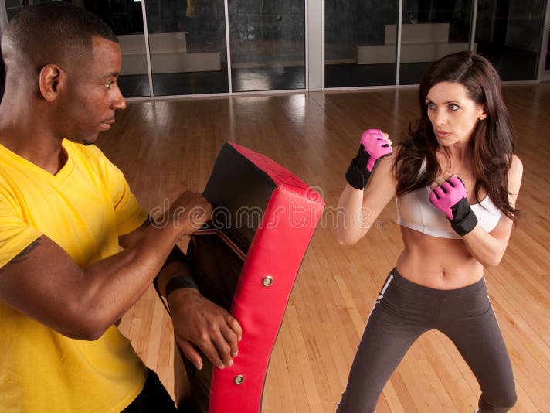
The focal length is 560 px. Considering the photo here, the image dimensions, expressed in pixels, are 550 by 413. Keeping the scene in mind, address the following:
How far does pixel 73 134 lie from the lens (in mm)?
1056

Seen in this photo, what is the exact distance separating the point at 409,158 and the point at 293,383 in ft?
3.96

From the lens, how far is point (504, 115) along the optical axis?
5.81ft

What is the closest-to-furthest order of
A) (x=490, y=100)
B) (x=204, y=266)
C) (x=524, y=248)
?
(x=204, y=266) → (x=490, y=100) → (x=524, y=248)

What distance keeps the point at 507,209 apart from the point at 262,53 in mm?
8124

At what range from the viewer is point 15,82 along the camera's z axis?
1.01 meters

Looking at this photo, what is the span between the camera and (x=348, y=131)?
672cm

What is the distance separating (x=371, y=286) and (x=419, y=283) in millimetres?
1464

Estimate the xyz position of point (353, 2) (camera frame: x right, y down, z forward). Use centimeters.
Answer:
(129, -335, 925)

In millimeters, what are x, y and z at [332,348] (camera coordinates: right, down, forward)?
(278, 684, 2714)

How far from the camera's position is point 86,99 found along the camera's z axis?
1.03m

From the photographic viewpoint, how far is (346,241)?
6.04 feet

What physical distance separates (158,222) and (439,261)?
3.50ft

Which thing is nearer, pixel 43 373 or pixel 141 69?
pixel 43 373

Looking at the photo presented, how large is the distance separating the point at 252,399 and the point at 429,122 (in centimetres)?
116

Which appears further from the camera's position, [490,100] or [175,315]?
[490,100]

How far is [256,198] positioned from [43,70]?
44 cm

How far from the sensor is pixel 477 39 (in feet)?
32.4

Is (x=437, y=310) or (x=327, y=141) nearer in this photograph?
(x=437, y=310)

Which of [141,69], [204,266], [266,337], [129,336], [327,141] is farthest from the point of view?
[141,69]

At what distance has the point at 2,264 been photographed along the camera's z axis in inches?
34.2

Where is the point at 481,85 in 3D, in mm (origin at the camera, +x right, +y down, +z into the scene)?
(624, -365, 1705)

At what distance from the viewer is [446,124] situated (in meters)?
1.71
